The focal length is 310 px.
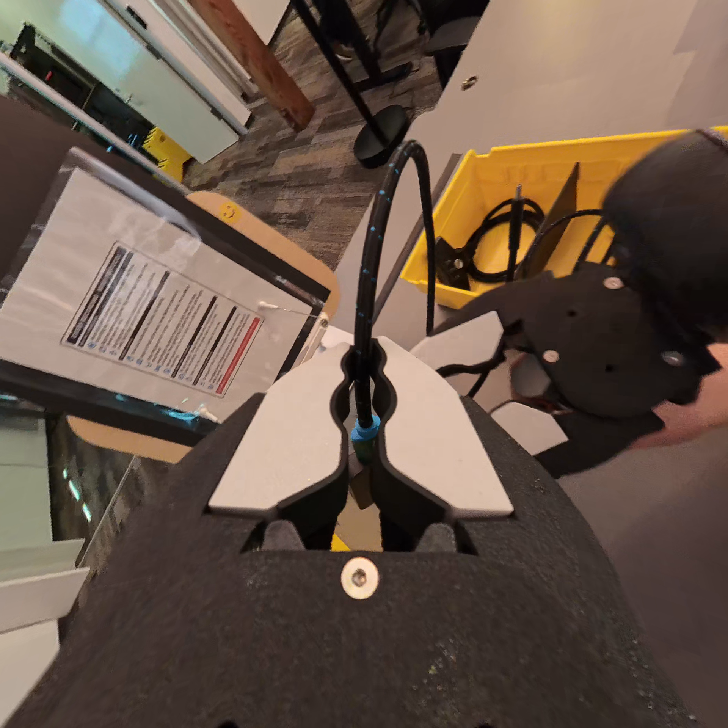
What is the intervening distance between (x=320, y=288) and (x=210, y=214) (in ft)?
0.54

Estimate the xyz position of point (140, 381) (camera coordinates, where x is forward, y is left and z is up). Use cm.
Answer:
(37.4, 27.4, -2.1)

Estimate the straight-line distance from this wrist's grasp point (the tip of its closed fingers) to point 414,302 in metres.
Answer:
0.42

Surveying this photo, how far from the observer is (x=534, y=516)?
0.206 feet

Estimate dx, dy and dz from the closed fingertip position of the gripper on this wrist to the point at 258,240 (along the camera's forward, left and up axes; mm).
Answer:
(263, 139, 155)

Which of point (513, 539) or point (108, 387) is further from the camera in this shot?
point (108, 387)

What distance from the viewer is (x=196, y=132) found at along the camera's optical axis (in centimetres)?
361.5

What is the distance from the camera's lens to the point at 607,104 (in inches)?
18.00

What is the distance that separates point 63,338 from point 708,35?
3.022 feet

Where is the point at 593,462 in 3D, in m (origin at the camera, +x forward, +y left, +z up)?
(0.134, -0.101, -0.043)

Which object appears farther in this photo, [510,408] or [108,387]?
[108,387]

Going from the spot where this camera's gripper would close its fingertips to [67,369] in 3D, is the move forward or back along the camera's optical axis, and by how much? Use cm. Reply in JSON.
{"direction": "forward", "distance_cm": 19.4}

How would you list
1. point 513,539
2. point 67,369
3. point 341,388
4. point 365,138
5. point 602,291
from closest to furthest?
point 513,539 → point 341,388 → point 602,291 → point 67,369 → point 365,138

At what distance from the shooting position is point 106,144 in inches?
123.02

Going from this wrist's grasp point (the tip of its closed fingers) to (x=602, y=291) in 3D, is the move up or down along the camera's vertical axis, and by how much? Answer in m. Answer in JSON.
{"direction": "up", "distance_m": 0.026}

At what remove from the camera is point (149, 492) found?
7.570ft

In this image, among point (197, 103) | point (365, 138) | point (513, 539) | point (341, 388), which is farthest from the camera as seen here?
point (197, 103)

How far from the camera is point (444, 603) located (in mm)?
47

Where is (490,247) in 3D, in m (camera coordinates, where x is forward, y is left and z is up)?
(0.489, -0.202, 0.187)

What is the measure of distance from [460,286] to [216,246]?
1.137ft

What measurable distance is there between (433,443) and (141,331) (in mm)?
405

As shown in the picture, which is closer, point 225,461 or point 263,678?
point 263,678

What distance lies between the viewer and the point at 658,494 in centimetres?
30.3

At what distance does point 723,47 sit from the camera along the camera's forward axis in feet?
1.31

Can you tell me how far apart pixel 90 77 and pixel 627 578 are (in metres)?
6.11

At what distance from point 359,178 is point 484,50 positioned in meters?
1.41

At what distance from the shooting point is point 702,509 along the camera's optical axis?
28.4 cm
